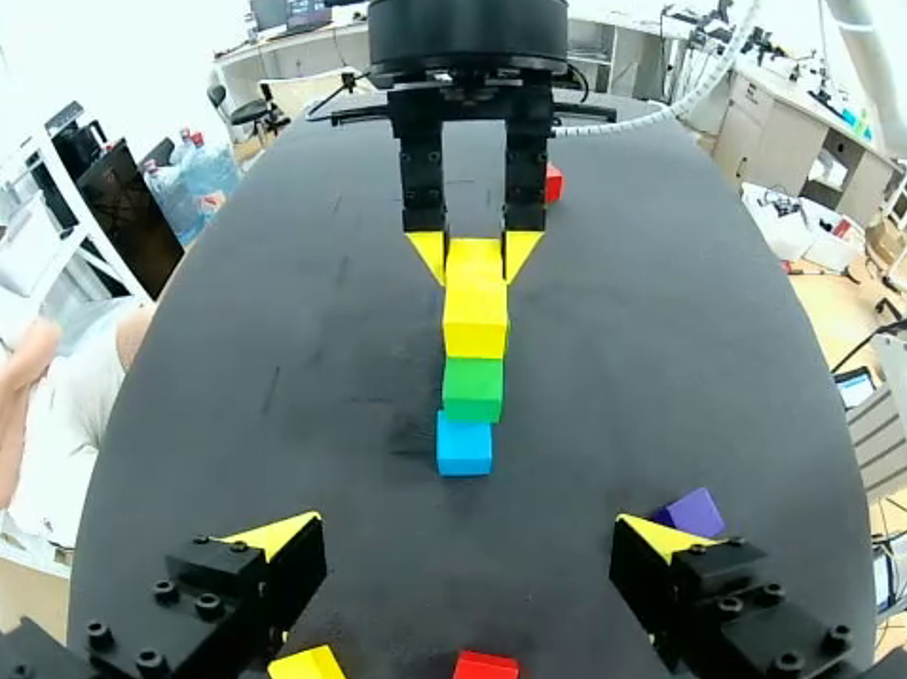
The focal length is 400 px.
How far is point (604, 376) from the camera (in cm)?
27.4
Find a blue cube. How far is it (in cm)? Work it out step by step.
Location: (462, 442)
Edge pixels: (437, 442), (490, 442)
Apparent span = 490 - 437 = 53 px
Physical span ≈ 2.9 cm
Depth = focal length · physical span / apparent span = 400 · 2.9 / 53 = 21.9 cm
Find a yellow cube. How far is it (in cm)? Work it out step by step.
Location: (475, 304)
Edge pixels: (475, 279), (475, 357)
Apparent span = 357 - 279 = 78 px
Physical span ≈ 4.0 cm
Depth = focal length · physical span / apparent span = 400 · 4.0 / 78 = 20.5 cm
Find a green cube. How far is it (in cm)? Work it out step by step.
Location: (471, 380)
Edge pixels: (472, 359), (472, 422)
Apparent span = 422 - 359 = 63 px
Physical span ≈ 3.4 cm
Depth = focal length · physical span / apparent span = 400 · 3.4 / 63 = 21.6 cm
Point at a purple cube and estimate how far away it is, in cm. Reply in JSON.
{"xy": [695, 516], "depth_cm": 19.0}
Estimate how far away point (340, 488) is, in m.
0.24
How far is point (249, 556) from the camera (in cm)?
7.0
